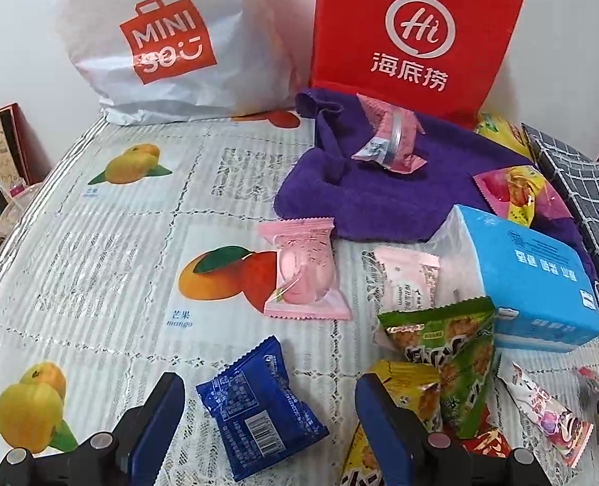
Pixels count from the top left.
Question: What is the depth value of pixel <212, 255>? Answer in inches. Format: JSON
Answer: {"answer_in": 8.5}

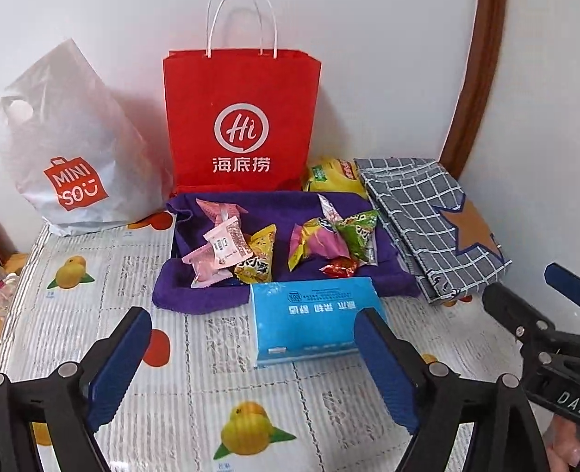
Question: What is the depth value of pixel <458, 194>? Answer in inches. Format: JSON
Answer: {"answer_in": 22.4}

